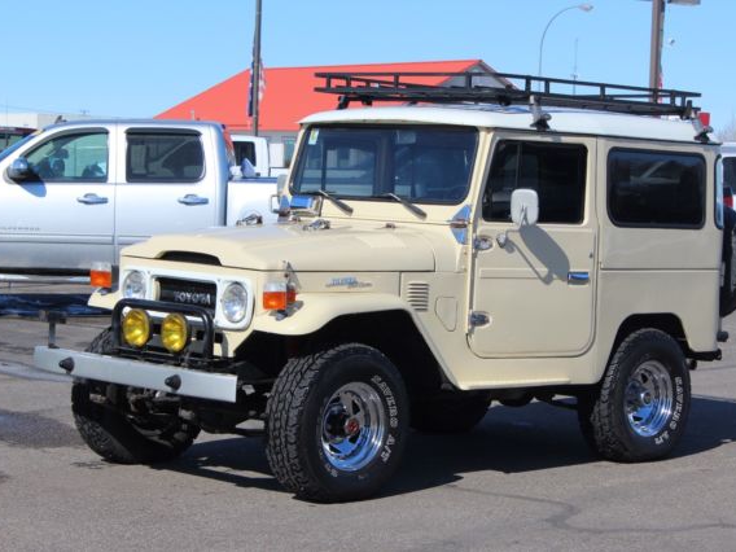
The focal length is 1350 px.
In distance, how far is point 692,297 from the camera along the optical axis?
8.71 meters

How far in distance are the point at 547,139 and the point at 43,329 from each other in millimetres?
7646

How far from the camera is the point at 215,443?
8.56 m

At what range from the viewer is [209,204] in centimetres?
1453

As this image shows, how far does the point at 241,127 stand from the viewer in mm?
69316

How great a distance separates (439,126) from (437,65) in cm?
5899

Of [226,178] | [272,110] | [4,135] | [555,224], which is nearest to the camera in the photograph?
[555,224]

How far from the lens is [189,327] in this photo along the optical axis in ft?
22.5

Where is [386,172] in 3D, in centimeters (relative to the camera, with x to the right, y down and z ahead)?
(11, -60, 791)

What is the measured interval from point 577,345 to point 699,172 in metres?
1.61

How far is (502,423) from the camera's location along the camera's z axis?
9874 mm

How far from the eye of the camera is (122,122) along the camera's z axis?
1464cm

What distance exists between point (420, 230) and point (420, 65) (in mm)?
60965

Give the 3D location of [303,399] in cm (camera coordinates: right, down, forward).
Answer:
(-32, 61, 664)

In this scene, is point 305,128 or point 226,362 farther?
point 305,128

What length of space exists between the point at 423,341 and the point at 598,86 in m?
2.46

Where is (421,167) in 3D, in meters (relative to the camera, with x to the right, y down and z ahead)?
(0.31, -0.63, 7.81)

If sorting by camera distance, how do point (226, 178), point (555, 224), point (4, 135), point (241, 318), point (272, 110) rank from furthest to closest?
1. point (272, 110)
2. point (4, 135)
3. point (226, 178)
4. point (555, 224)
5. point (241, 318)

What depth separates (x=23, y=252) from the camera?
47.2 ft

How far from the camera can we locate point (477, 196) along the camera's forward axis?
7.55 m

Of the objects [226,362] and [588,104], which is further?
[588,104]

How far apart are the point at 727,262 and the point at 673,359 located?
3.53ft
